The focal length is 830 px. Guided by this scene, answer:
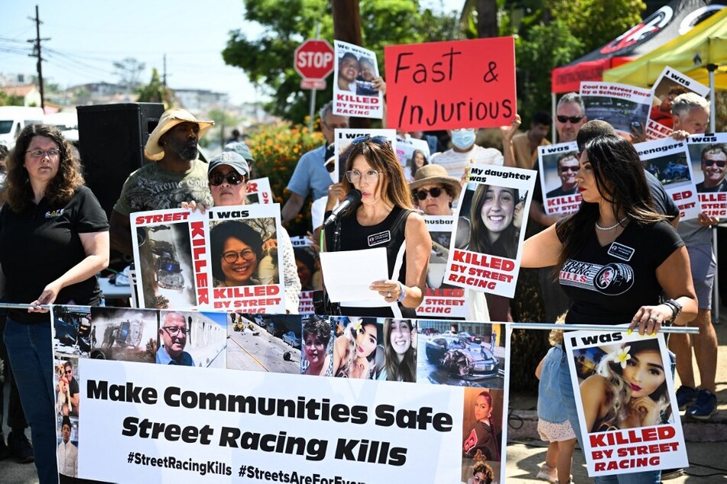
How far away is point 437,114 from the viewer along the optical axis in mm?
6613

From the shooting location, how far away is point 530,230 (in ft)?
19.9

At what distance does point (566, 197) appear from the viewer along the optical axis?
5.81 m

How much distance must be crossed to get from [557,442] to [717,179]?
85.6 inches

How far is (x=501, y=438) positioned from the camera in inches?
129

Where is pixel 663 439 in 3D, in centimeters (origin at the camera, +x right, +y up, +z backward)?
(116, -76, -320)

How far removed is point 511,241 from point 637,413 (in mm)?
1158

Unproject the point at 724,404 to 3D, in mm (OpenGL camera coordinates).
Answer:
(2569, -1157, -5898)

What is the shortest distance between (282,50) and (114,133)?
36.2m

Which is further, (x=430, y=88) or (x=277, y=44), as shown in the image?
(x=277, y=44)

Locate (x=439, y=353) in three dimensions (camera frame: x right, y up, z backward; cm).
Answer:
(31, -45, -336)

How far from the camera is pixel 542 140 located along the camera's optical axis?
830 cm

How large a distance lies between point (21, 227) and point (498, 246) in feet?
7.92

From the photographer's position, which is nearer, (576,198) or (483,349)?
(483,349)

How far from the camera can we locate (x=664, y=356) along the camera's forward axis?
319cm

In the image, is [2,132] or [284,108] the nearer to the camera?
[2,132]

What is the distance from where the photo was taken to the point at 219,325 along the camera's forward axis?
12.0 feet

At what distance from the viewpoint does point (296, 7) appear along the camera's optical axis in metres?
42.6

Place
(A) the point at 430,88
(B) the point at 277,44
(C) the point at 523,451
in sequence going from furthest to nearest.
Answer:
(B) the point at 277,44, (A) the point at 430,88, (C) the point at 523,451

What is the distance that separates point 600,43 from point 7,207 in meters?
26.2

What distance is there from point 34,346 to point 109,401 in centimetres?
66

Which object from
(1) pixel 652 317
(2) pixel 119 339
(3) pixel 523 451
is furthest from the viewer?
(3) pixel 523 451

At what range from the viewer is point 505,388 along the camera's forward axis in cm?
329
